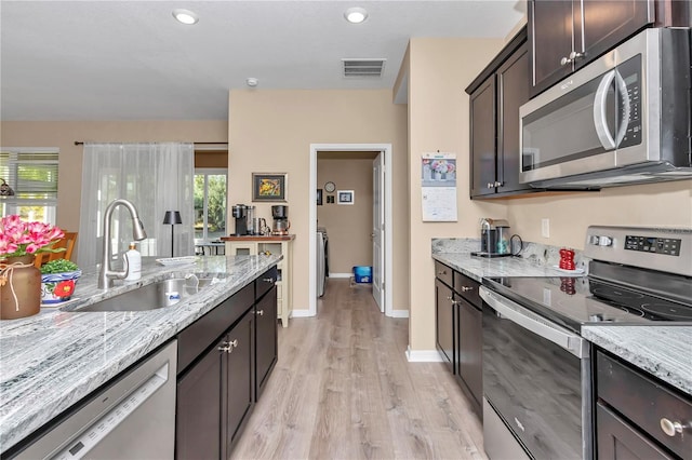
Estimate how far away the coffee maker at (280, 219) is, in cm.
386.1
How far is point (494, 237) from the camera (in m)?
2.459
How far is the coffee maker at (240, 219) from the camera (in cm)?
385.2
